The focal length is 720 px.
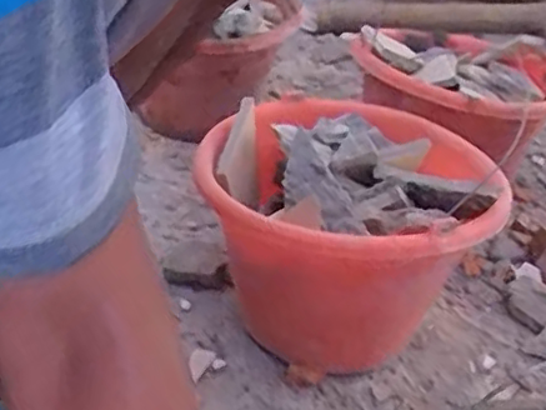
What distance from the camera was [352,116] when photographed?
2.067 feet

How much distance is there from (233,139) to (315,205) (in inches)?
4.37

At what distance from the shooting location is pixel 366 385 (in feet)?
1.99

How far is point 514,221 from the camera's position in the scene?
791 mm

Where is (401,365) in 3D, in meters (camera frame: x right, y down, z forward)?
(0.112, 0.140, 0.629)

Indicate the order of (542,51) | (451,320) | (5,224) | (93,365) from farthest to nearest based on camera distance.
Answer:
1. (542,51)
2. (451,320)
3. (93,365)
4. (5,224)

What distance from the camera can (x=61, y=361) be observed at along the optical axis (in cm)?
28.6

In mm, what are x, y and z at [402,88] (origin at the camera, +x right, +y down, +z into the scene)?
(123, -110, 681)

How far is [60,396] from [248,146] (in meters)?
0.34

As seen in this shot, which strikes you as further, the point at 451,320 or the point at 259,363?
the point at 451,320

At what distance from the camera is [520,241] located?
777mm

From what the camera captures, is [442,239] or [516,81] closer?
[442,239]

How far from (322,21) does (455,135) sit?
21.35 inches

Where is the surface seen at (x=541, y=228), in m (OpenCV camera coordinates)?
(0.291, 0.025, 0.780)

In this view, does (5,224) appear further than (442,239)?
No

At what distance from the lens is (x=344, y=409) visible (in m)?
0.58

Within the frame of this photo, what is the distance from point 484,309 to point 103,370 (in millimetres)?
500

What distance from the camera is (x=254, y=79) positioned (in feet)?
2.67

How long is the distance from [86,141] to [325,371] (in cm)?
39.5

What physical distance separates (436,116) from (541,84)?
0.458 ft

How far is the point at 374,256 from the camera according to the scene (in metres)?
0.48

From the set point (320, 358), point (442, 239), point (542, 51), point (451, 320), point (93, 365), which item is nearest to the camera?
point (93, 365)

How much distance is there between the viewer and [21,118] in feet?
0.78
